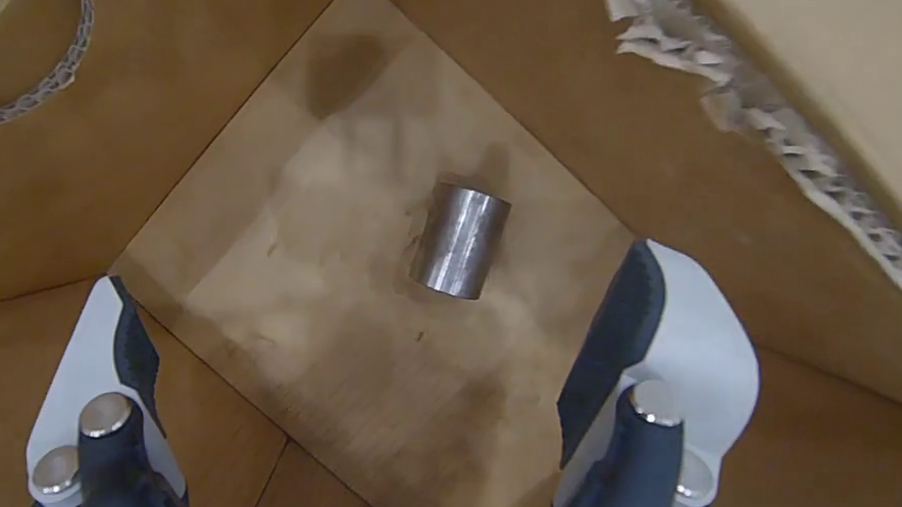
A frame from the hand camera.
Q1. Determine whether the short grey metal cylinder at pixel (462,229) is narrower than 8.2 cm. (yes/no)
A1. yes

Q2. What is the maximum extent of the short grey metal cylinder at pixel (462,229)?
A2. about 5.2 cm

